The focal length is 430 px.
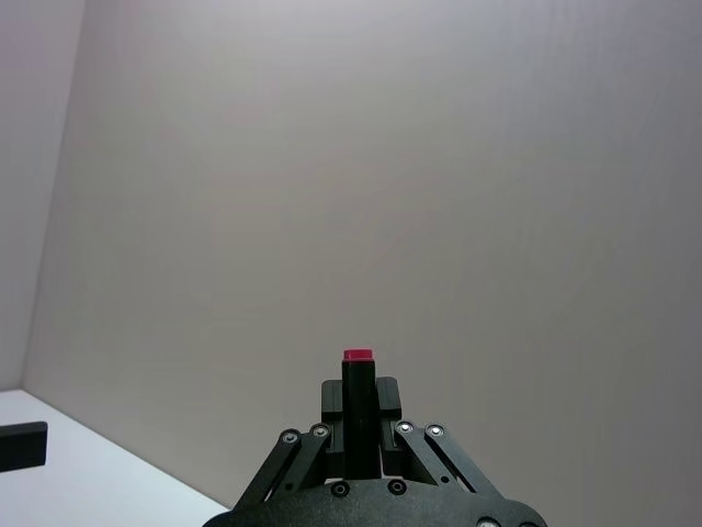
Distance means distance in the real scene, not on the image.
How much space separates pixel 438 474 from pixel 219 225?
0.48 meters

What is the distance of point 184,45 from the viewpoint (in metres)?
0.60

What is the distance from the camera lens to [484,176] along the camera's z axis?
399 millimetres

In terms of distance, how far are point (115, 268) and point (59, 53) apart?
0.34 metres

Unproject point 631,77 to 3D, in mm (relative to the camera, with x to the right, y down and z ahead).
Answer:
(230, -153, 349)

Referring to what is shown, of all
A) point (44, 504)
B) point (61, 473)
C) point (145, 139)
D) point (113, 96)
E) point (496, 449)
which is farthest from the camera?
point (113, 96)

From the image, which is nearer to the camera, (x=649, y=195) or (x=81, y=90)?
(x=649, y=195)

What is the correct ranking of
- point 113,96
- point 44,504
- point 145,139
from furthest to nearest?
point 113,96
point 145,139
point 44,504

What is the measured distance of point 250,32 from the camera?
54.7 centimetres

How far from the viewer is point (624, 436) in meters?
0.33

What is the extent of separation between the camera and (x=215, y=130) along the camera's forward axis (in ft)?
1.84

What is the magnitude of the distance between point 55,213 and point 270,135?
45.2 cm

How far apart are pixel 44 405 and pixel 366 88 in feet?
2.17

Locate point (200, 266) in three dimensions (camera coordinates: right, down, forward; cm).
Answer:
(-19.2, 0.3, 55.6)

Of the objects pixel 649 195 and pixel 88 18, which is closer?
pixel 649 195

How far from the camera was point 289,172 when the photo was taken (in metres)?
0.50

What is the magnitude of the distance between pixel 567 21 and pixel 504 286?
0.24 metres

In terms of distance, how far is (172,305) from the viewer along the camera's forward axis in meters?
0.57

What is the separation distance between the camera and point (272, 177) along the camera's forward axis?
1.683 feet

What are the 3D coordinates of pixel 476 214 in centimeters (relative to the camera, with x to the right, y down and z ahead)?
(11.8, -4.6, 39.9)

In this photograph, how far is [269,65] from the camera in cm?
52.9

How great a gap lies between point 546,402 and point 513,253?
0.13 metres
